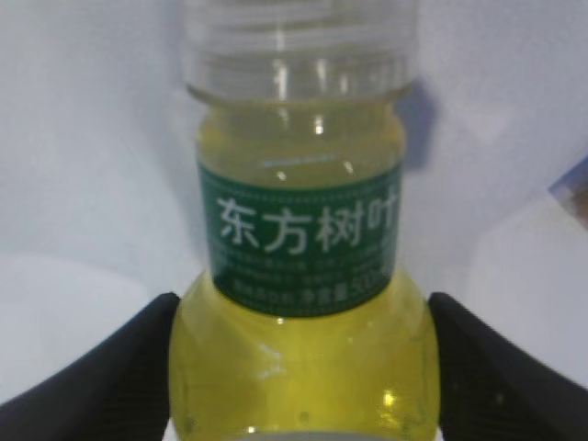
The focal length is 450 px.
Looking through the camera, the spot at (x=90, y=406) is about 70 millimetres away.
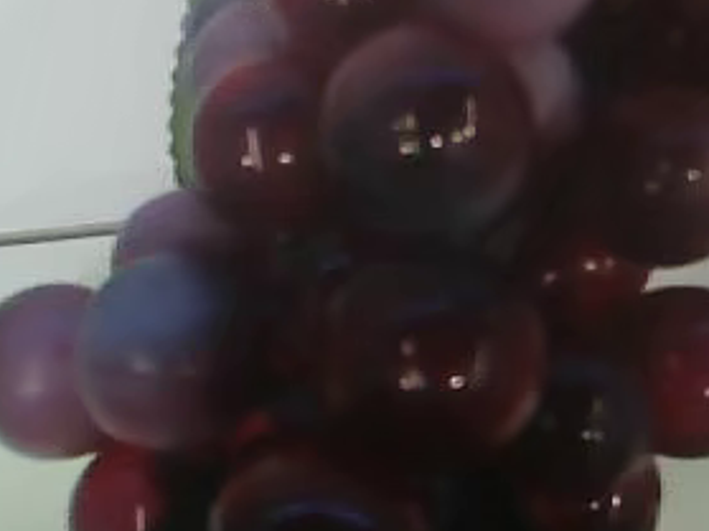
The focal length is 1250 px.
Looking through the camera, the spot at (x=273, y=344) is about 101 millimetres away.
